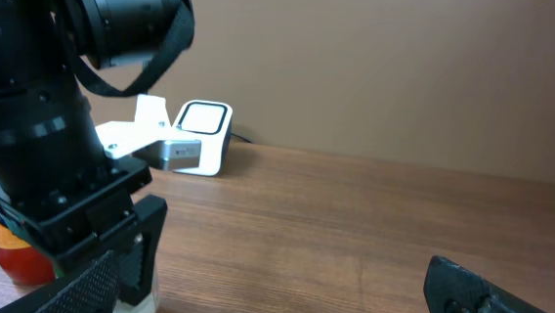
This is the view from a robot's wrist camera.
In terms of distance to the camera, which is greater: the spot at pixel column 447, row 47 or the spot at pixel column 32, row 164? The spot at pixel column 447, row 47
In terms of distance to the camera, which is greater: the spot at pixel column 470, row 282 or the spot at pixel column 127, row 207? The spot at pixel column 127, row 207
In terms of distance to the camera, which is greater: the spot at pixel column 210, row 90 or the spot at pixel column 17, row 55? The spot at pixel column 210, row 90
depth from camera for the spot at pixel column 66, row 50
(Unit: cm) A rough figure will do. Approximately 16 cm
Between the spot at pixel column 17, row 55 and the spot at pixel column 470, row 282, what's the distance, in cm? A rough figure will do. Approximately 19 cm
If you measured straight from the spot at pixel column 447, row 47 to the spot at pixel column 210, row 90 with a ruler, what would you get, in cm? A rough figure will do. Approximately 42 cm
